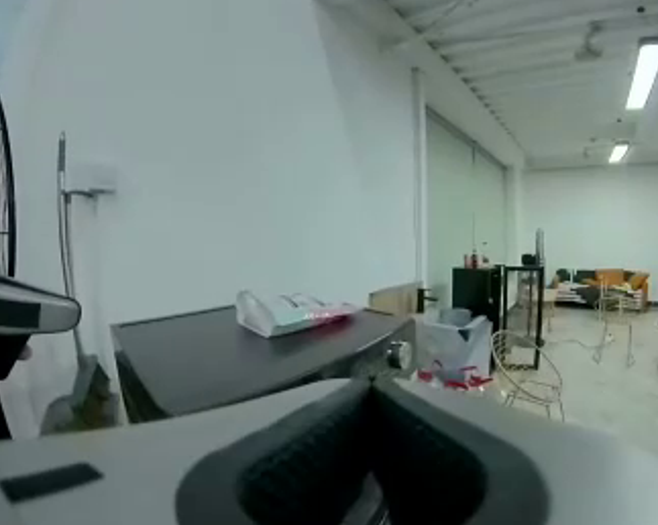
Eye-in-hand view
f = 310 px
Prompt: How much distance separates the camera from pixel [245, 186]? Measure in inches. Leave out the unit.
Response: 48.9

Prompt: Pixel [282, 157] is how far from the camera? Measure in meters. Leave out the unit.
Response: 1.362

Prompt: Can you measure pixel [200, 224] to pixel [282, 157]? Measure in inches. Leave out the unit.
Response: 19.4

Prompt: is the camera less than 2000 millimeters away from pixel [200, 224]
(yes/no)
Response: yes

